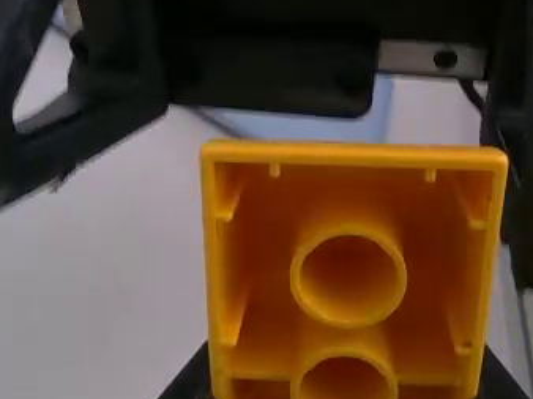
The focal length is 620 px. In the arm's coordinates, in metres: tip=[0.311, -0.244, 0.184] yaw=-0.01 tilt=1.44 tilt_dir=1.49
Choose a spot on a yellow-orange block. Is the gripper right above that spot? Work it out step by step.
Yellow-orange block: at (352, 254)
Going straight down, the gripper lands at: (332, 372)
Gap right in the picture ≈ -0.010 m (measured parallel to the ground, though from here the point appears right of the landing spot)
Gap up in the picture ≈ -0.001 m
Picture right, in the arm's axes = (cos(yaw), sin(yaw)) = (cos(-0.01), sin(-0.01)) = (1.000, -0.010)
Picture up, in the arm's axes = (-sin(yaw), cos(yaw)) = (0.010, 1.000)
Move = gap right × picture right + gap up × picture up = -0.010 × (1.000, -0.010) + (-0.001) × (0.010, 1.000) = (-0.010, -0.001) m
Goal = tip + move = (0.311, -0.244) + (-0.010, -0.001) = (0.301, -0.245) m
Distance to move = √((-0.010)² + (-0.001)²) = 0.010 m
Lined up (within 0.02 m)? 0.010 < 0.02, so yes
